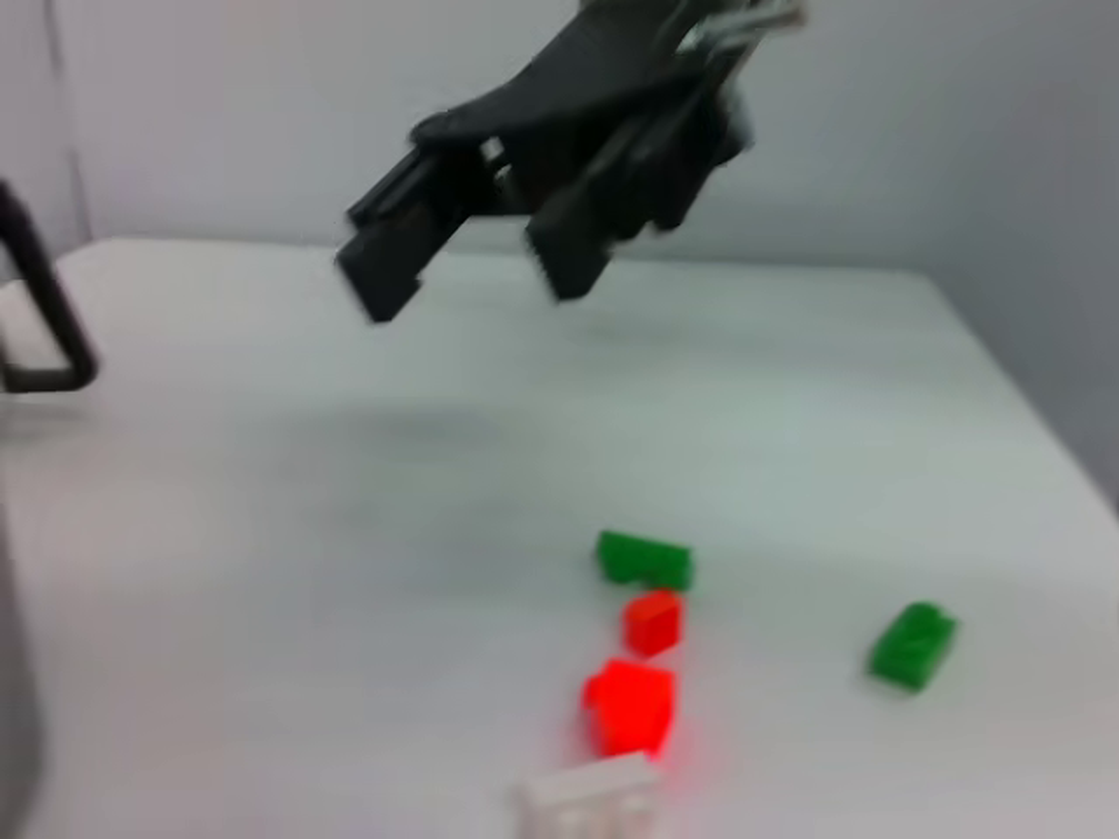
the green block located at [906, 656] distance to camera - 31.0 centimetres
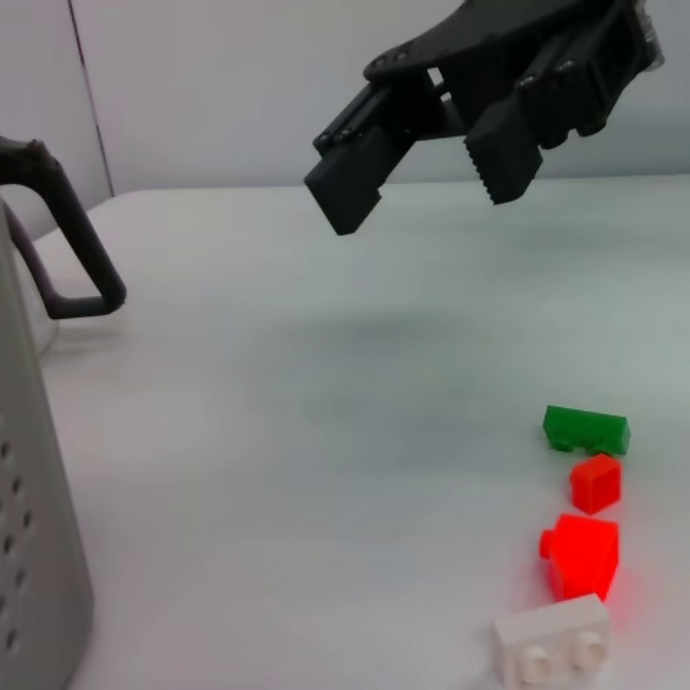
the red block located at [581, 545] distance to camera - 27.3 centimetres
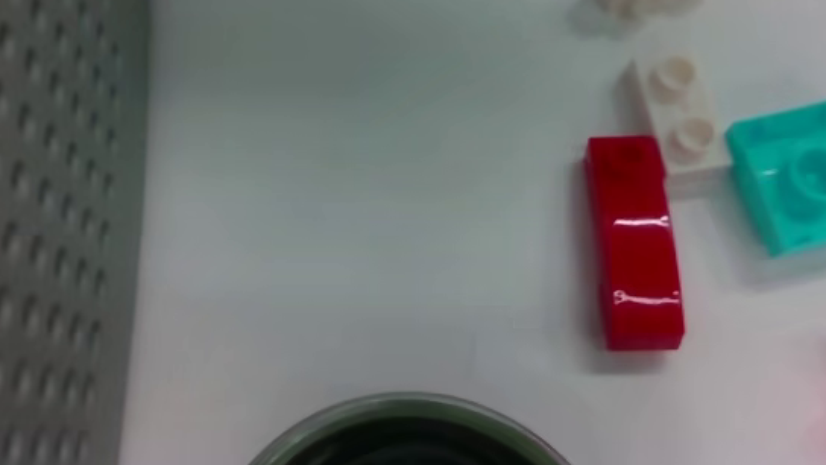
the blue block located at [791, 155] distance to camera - 21.9 centimetres
